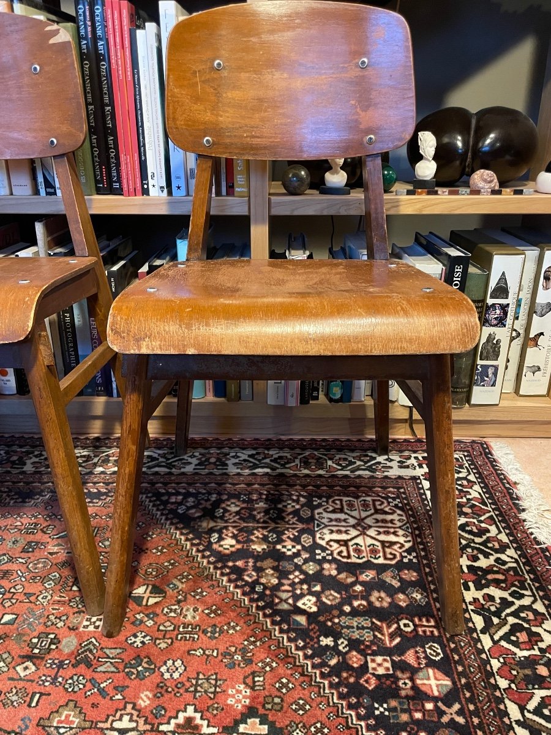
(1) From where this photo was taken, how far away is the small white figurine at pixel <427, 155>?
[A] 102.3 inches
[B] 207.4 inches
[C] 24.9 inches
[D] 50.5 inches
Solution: [D]
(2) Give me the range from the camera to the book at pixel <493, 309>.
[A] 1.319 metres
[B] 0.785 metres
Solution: [A]
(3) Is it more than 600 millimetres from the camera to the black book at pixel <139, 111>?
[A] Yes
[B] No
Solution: [A]
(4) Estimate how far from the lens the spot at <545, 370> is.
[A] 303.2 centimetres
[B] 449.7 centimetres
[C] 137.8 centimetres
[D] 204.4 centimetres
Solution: [C]
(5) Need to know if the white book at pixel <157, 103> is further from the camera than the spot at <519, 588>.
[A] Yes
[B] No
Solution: [A]
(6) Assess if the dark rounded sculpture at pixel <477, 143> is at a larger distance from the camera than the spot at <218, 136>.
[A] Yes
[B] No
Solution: [A]
